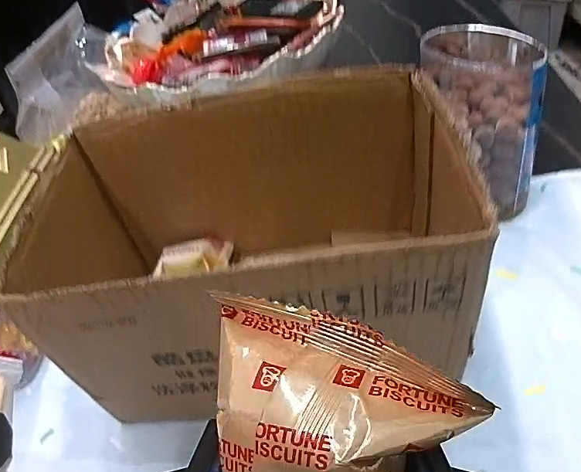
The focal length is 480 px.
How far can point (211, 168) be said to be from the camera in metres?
0.325

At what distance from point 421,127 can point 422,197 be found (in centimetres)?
5.7

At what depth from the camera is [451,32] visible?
13.75 inches

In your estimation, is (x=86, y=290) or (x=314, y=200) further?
(x=314, y=200)

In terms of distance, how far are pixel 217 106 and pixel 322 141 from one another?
7.2 cm

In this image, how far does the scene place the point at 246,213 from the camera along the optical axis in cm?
35.6

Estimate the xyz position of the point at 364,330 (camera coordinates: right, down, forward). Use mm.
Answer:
(16, 20, 101)

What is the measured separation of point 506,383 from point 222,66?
0.382 m

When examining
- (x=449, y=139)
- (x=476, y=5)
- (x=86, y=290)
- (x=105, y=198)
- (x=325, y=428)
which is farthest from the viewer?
(x=476, y=5)

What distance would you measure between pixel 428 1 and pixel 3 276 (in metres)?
0.838

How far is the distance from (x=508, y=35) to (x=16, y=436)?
50.9 cm

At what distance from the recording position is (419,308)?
0.201 meters

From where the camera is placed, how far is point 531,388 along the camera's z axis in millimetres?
268

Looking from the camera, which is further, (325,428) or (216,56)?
(216,56)

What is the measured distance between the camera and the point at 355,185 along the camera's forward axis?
0.336 m

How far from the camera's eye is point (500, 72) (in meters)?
0.287

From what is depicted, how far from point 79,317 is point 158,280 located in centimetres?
5.2

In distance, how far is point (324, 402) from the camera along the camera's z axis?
8.9cm

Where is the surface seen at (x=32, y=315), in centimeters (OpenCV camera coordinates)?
(-12.4, 3.4, 20.3)

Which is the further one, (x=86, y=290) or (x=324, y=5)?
(x=324, y=5)

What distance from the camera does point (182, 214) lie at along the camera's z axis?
1.161ft

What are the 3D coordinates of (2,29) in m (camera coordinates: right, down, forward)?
(-1.067, -0.805, 1.424)

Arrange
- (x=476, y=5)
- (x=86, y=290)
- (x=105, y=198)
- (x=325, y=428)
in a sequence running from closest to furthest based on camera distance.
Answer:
1. (x=325, y=428)
2. (x=86, y=290)
3. (x=105, y=198)
4. (x=476, y=5)
